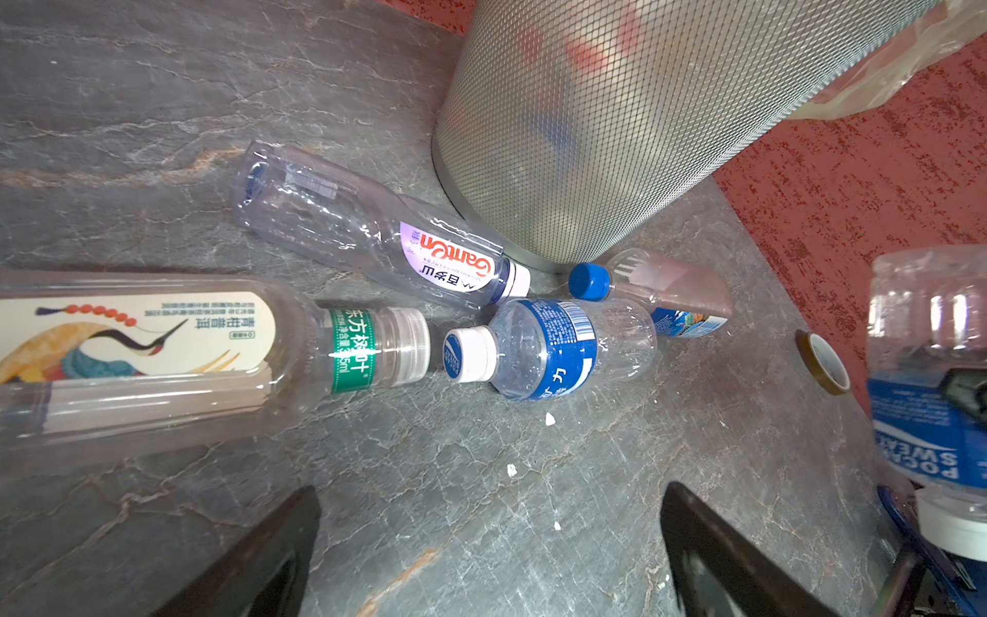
<question>My fingers vs the blue-labelled bottle at (550,345): how far apart, left to right? Tell me briefly.</question>
<answer>Around 3.8 cm right.</answer>
<question>How much approach distance remains between the fingertips and the blue-labelled bottle at (550,345)? Tell me briefly.</question>
<answer>Close to 11.2 cm.</answer>
